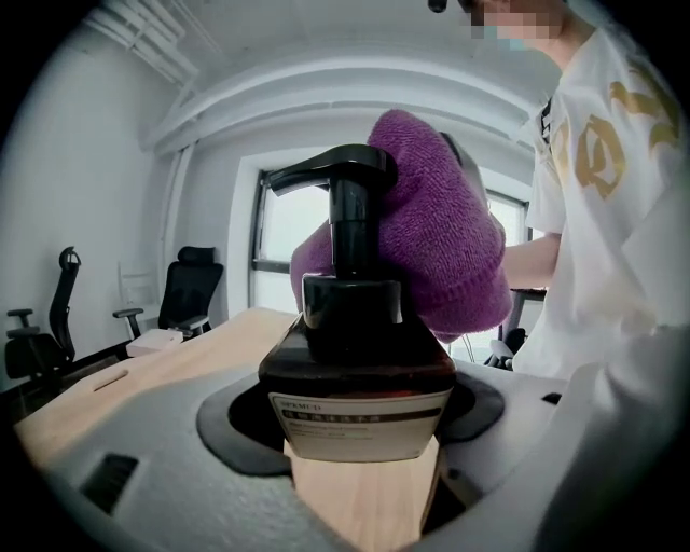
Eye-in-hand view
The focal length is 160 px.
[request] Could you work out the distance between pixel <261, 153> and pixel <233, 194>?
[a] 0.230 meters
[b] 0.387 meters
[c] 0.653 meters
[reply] b
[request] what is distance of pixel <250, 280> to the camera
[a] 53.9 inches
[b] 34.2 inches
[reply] a
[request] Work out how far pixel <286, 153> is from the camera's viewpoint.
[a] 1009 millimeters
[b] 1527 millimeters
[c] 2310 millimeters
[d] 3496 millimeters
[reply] a
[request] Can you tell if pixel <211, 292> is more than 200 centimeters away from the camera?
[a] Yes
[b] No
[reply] b
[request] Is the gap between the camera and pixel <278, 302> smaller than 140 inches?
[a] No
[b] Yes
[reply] b
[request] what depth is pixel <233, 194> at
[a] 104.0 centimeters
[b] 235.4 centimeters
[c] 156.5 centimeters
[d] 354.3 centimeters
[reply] a
